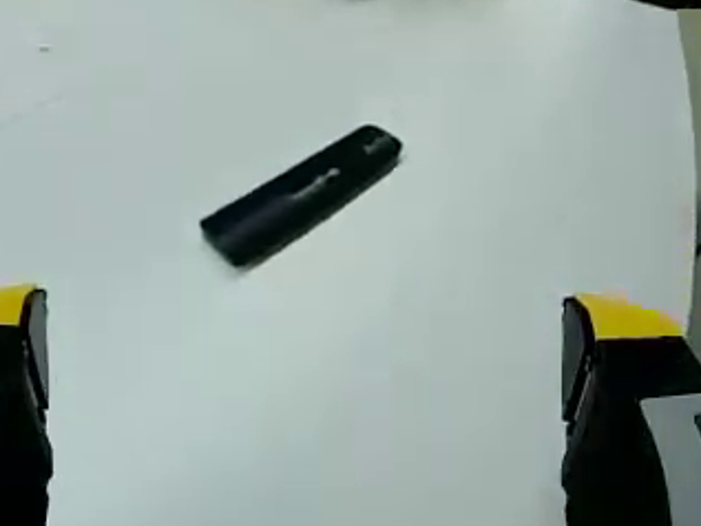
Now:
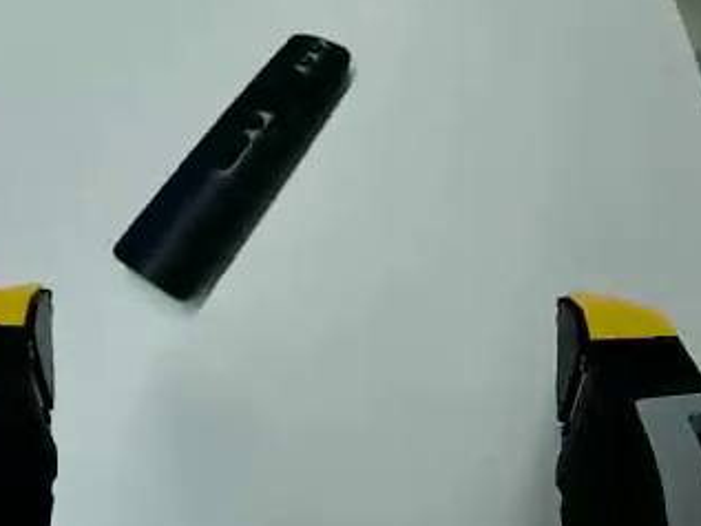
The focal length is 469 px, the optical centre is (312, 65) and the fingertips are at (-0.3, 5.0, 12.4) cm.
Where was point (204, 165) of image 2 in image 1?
[280, 189]
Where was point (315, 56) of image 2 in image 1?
[377, 141]
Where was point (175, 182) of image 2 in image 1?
[257, 194]
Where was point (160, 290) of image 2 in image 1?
[224, 257]
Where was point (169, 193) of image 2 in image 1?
[250, 199]
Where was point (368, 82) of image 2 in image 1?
[412, 167]
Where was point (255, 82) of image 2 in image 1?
[329, 147]
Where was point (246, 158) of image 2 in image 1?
[310, 191]
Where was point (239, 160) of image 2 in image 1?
[304, 191]
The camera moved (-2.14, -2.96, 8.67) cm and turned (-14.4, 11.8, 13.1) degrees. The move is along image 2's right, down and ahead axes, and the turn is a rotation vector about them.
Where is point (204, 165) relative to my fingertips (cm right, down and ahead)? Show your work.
Match in image 1: (280, 189)
Lens distortion: small
Without the rotation = (280, 189) rotated by (14.4, -11.8, -13.1) degrees = (199, 86)
Shift in y = 86 − 165 = -79 px
Pixels from centre = 86 − 65 = 21 px
Depth = (focal length × move down − pixels from centre × move ahead) ÷ shift = (469 × (-2.96) − 21 × 8.67) ÷ (-79) = (-1388.24 − 182.07) ÷ (-79) = -1570.31 ÷ (-79) = 19.9 cm
Right of the camera ≈ -4.7 cm
Down from the camera ≈ 4.4 cm
Offset = (right, down, depth) − fingertips = (-4.7, 4.4, 19.9) − (-0.3, 5.0, 12.4) = (-4.4, -0.6, 7.5) cm
Is that point where the fingertips would close? no
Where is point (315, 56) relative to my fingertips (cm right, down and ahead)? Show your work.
Match in image 1: (377, 141)
Lens distortion: small
Without the rotation = (377, 141) rotated by (14.4, -11.8, -13.1) degrees = (282, 17)
Shift in y = 17 − 56 = -39 px
Pixels from centre = 17 − 65 = -48 px
Depth = (focal length × move down − pixels from centre × move ahead) ÷ shift = (469 × (-2.96) − (-48) × 8.67) ÷ (-39) = (-1388.24 − (-416.16)) ÷ (-39) = -972.08 ÷ (-39) = 24.9 cm
Right of the camera = (x − centre x) × depth ÷ focal length = (315 − 312) × 24.9 ÷ 469 = 0.2 cm
Down from the camera = (y − centre y) × depth ÷ focal length = (56 − 65) × 24.9 ÷ 469 = -0.5 cm
Offset = (right, down, depth) − fingertips = (0.2, -0.5, 24.9) − (-0.3, 5.0, 12.4) = (0.5, -5.5, 12.5) cm
Is that point where the fingertips would close? no
